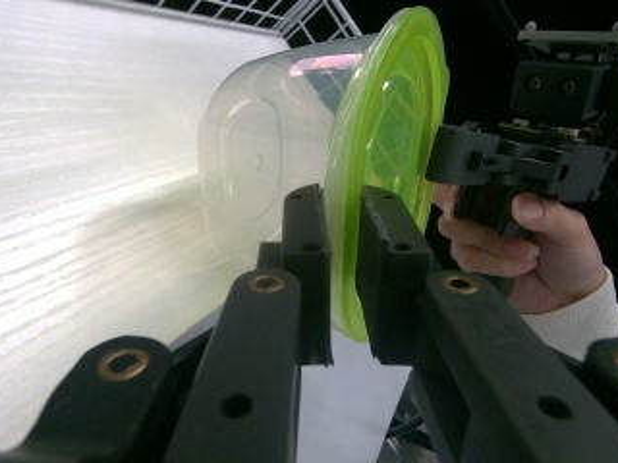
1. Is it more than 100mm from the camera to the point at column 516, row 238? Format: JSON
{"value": true}
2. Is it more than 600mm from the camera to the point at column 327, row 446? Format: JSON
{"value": false}
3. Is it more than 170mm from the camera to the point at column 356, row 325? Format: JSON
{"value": false}
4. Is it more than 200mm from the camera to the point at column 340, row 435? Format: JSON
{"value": true}
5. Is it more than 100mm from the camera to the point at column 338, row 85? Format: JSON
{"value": true}
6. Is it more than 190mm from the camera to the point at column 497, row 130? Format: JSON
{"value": true}
